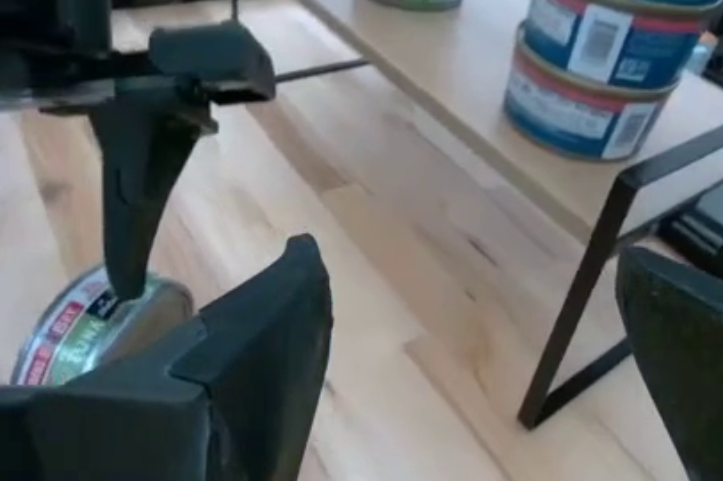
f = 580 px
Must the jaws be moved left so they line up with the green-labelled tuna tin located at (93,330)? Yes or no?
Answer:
Yes
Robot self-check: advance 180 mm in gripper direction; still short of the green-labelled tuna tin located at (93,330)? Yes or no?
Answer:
No
